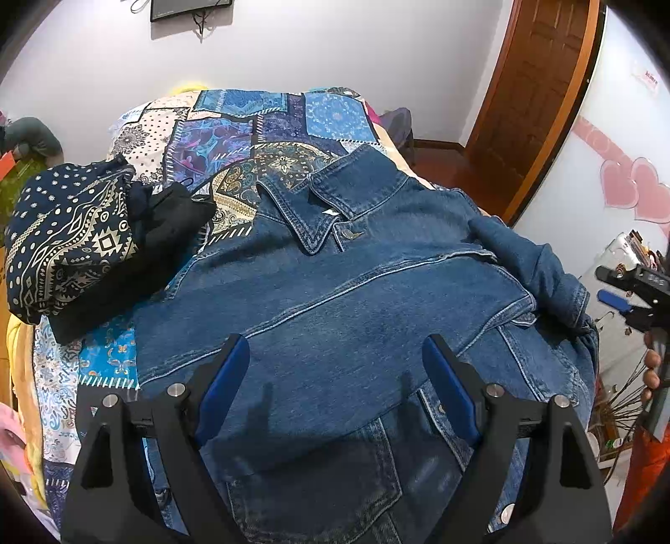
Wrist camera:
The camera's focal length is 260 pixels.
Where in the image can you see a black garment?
(168, 226)
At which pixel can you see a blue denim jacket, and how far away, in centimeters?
(335, 301), 20.9 centimeters
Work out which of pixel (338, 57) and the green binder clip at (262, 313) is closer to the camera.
Not in frame.
